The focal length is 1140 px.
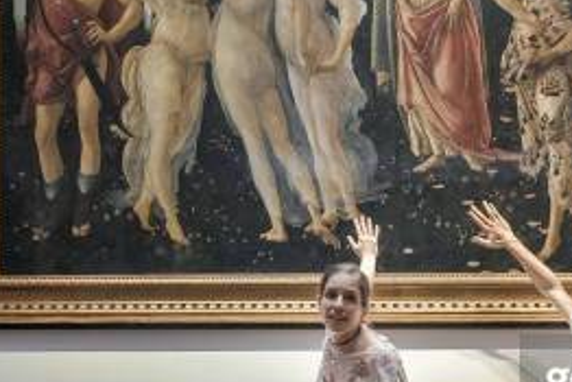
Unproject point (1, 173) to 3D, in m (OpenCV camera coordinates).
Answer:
(-1.39, -0.08, 5.81)

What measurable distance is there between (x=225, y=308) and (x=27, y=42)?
1.64m

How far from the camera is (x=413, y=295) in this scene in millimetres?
5521

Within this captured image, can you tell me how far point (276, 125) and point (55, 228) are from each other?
120 cm

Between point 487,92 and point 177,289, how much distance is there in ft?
5.91

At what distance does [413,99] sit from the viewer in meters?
5.64

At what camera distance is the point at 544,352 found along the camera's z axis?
214 inches

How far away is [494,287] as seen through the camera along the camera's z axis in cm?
548

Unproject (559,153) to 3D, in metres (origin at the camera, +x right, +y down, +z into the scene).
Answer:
(1.34, -0.18, 5.53)

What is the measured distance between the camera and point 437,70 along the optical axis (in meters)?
5.63

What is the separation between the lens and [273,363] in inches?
220

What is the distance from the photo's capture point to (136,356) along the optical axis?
223 inches

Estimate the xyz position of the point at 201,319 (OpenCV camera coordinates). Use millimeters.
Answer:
(-407, 629, 5625)

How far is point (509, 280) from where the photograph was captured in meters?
5.47

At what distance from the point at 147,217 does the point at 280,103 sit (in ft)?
2.83

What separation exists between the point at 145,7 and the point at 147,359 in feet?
5.68

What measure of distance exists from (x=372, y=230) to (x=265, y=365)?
2.76 feet

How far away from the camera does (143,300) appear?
5.69 m
